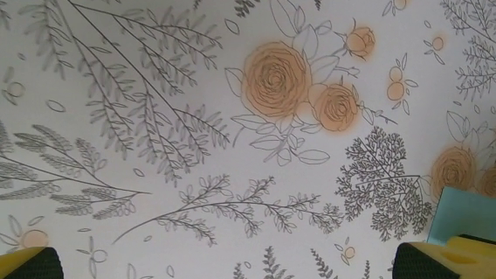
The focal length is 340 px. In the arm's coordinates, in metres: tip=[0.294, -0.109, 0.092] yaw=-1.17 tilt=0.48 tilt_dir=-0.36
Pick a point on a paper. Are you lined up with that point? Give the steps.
Paper: pixel (221, 113)
Spot straight below the gripper: (170, 188)
Error right in the picture ≈ 0.027 m
Error up in the picture ≈ 0.036 m
Picture right, in the arm's axes = (cos(yaw), sin(yaw)) = (cos(-1.17), sin(-1.17)) = (0.390, -0.921)
Picture up, in the arm's axes = (-sin(yaw), cos(yaw)) = (0.921, 0.390)
Move = error right * picture right + error up * picture up = 0.027 * (0.390, -0.921) + 0.036 * (0.921, 0.390) = (0.044, -0.011) m
Goal = tip + move = (0.294, -0.109) + (0.044, -0.011) = (0.338, -0.120) m
Distance to move = sqrt(0.044^2 + (-0.011)^2) = 0.045 m
Lined up (within 0.02 m)? 0.045 >= 0.02, so no
